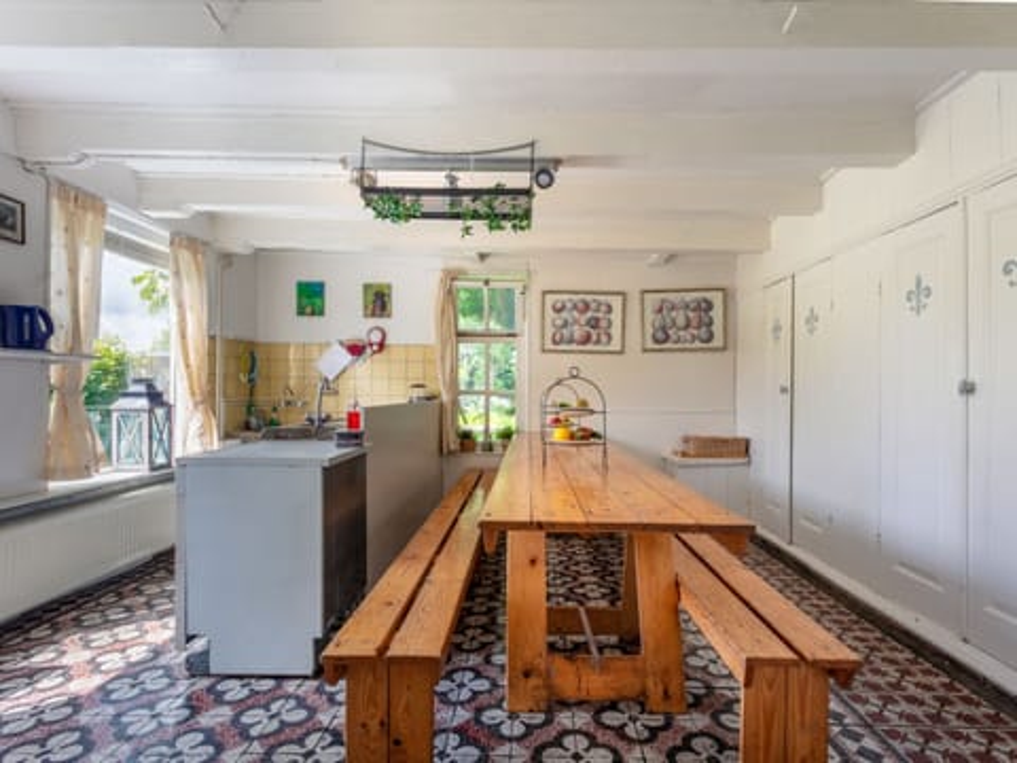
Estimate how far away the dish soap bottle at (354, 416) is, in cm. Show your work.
Edges: (355, 400), (355, 432)
True size ≈ 16.0 cm
Apparent size = 432 - 400 = 32 px
Focal length ≈ 550 px
Depth = focal length * true size / apparent size = 550 * 16.0 / 32 = 275.0 cm
